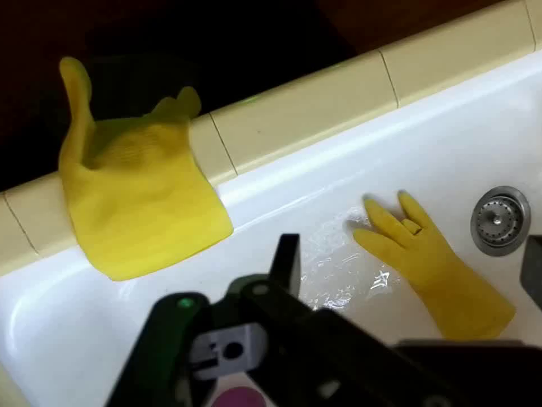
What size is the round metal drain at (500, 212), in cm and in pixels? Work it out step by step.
Real span ≈ 11.0 cm
Endpoints: (500, 186), (500, 255)
Span in pixels = 255 - 186 = 69 px
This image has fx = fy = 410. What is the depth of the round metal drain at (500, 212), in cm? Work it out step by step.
Depth = focal length * real span / span in pixels = 410 * 11.0 / 69 = 65.4 cm
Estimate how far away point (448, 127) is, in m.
0.587
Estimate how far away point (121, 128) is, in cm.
32.9
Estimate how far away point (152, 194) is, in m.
0.317
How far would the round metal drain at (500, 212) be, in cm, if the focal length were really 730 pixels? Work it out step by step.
Depth = focal length * real span / span in pixels = 730 * 11.0 / 69 = 116.4 cm
